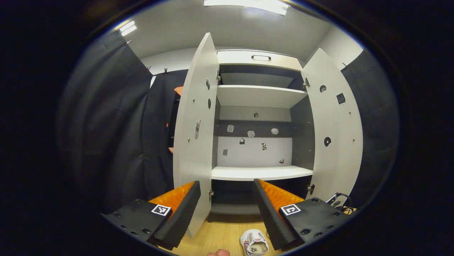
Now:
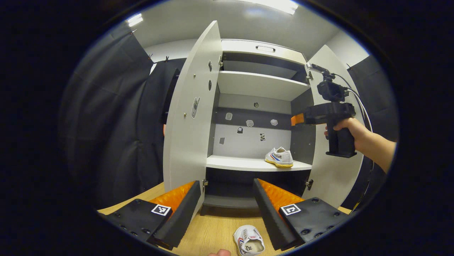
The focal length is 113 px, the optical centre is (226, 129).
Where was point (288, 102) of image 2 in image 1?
[288, 109]
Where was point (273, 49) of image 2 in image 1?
[269, 58]
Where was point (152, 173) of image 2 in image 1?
[159, 184]
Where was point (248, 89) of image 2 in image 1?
[247, 100]
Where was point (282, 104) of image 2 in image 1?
[281, 112]
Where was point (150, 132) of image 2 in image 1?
[154, 145]
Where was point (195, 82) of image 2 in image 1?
[195, 106]
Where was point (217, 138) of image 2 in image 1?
[220, 150]
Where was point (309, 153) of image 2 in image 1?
[310, 159]
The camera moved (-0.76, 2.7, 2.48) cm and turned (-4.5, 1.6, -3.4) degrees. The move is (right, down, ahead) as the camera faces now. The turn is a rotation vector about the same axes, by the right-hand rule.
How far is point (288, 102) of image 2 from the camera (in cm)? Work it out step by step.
In image 1: (288, 109)
Lens distortion: too large to triangulate
Depth by eye ≈ 70.2 cm
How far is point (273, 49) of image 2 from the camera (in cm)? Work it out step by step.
In image 1: (269, 58)
Lens distortion: too large to triangulate
Depth by eye ≈ 47.5 cm
